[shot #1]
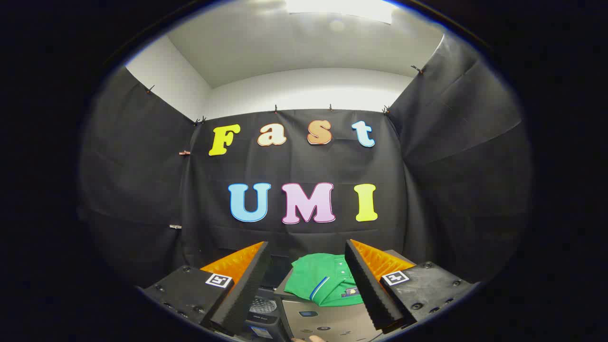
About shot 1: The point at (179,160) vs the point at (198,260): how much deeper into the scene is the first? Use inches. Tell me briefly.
Close to 8.2 inches.

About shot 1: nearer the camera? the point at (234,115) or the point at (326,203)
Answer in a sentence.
The point at (326,203) sits closer.

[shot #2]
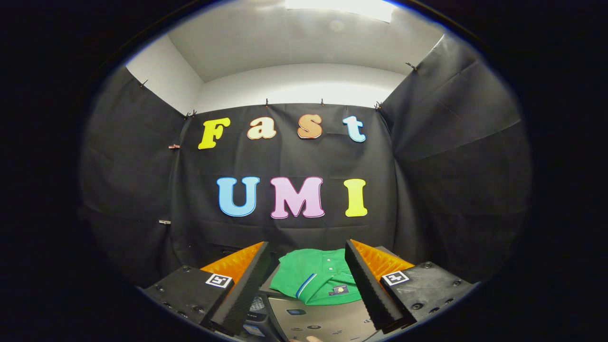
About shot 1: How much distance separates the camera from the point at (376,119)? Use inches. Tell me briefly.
Depth: 51.3 inches.

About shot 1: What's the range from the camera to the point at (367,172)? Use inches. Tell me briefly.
Roughly 44.3 inches.

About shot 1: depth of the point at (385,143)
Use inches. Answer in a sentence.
The depth is 47.5 inches.

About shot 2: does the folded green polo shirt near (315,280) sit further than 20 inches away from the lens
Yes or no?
No.

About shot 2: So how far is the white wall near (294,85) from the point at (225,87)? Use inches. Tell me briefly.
approx 35.9 inches

